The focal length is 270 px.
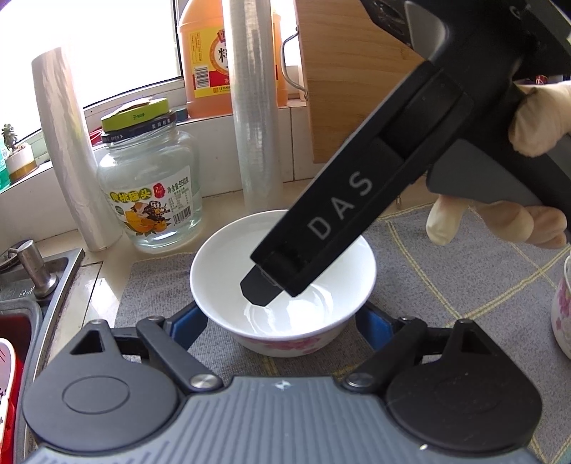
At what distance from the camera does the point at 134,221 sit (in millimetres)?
234

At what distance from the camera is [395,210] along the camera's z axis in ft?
0.971

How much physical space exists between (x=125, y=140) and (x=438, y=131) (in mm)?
242

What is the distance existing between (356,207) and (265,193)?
23.6 cm

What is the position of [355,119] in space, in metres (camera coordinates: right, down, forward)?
(0.083, -0.136, 0.274)

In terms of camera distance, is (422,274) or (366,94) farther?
(366,94)

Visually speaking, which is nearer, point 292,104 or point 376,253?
point 376,253

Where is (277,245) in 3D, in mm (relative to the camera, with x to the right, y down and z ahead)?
(-2, 2, 72)

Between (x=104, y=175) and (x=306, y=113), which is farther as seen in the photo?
(x=306, y=113)

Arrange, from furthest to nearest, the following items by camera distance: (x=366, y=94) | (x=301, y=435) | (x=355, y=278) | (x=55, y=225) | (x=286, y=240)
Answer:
(x=55, y=225) → (x=366, y=94) → (x=355, y=278) → (x=286, y=240) → (x=301, y=435)

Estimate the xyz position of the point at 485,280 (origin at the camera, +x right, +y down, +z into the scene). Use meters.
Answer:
(0.190, 0.039, 0.195)

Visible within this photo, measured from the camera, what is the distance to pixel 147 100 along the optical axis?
0.215 m

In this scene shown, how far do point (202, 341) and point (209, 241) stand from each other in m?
0.071

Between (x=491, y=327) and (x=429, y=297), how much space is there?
63mm

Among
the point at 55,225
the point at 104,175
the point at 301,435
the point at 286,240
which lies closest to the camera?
the point at 301,435

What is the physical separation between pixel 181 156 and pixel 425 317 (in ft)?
0.839

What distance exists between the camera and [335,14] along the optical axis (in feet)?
0.774

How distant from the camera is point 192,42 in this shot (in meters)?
0.250

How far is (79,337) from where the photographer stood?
69mm

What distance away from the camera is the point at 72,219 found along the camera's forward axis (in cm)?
30.8

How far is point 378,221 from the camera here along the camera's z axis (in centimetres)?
27.6

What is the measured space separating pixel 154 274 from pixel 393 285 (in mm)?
214

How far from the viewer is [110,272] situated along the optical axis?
0.783 ft
